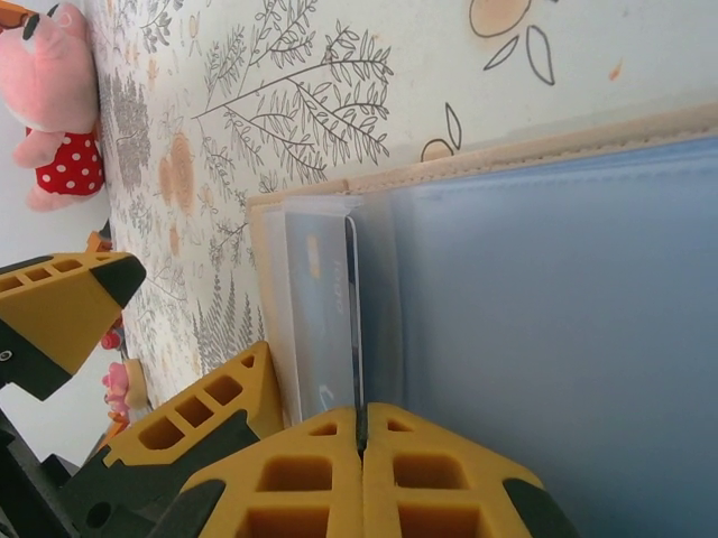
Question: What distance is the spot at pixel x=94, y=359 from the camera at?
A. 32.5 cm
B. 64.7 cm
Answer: B. 64.7 cm

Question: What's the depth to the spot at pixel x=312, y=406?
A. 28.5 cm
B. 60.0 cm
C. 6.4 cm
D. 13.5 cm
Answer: D. 13.5 cm

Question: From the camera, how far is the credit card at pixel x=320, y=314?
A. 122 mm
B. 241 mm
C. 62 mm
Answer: A. 122 mm

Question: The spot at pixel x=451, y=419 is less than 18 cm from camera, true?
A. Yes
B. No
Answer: A. Yes

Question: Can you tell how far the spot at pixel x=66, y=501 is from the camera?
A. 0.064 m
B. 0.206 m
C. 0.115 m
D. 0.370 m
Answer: C. 0.115 m

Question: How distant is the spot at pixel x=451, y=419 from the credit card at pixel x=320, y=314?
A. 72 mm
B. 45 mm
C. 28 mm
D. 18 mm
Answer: B. 45 mm

